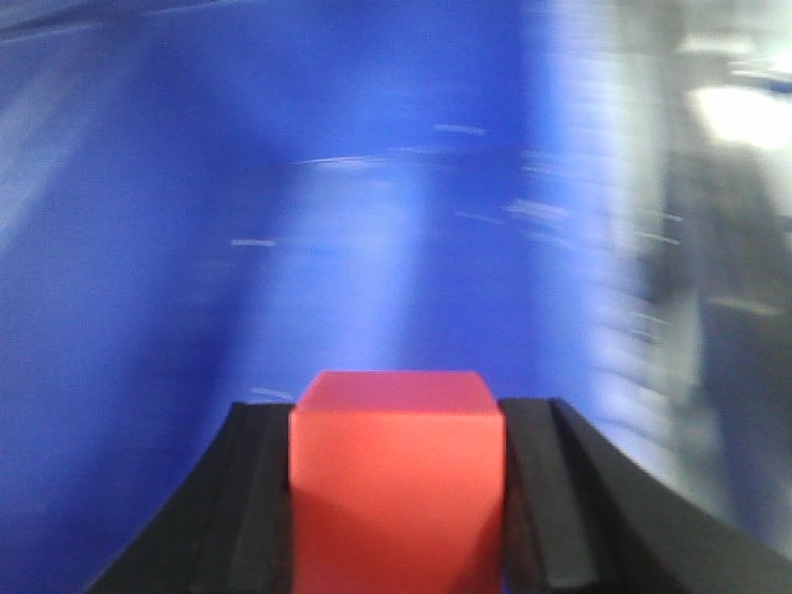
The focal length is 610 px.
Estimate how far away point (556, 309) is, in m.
0.244
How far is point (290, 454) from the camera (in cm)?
9.6
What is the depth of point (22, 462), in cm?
34.7
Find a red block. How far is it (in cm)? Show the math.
Position in the image: (397, 464)
Edges: (291, 483), (503, 483)
Size in the image = 503 - 291 = 212 px
Actual size ~ 3.3 cm
Depth = focal length * actual size / size in the image = 610 * 3.3 / 212 = 9.5 cm
